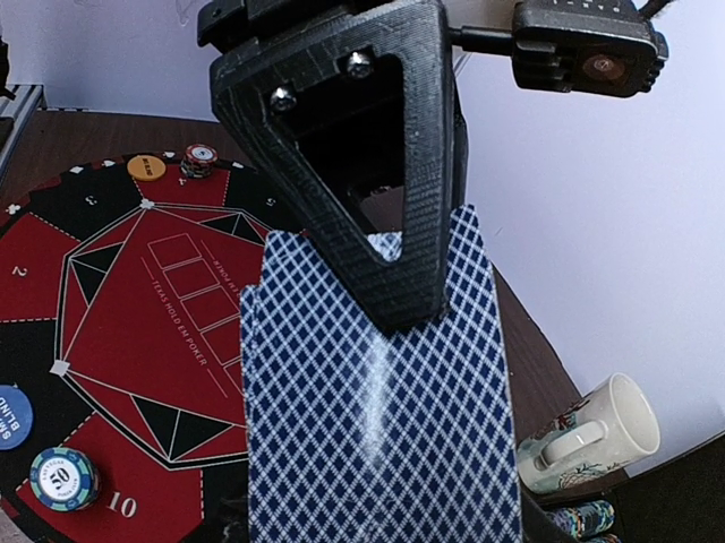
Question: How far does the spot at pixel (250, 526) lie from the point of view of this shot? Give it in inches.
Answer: 2.4 inches

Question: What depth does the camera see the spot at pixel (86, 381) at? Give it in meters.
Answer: 0.223 meters

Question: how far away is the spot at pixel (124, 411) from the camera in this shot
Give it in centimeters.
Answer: 22.6 centimeters

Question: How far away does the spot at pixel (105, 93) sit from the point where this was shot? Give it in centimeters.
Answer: 46.1 centimeters

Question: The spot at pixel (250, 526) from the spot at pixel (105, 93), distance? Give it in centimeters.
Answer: 64.3 centimeters

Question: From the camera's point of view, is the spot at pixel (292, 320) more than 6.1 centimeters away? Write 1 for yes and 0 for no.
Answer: 1

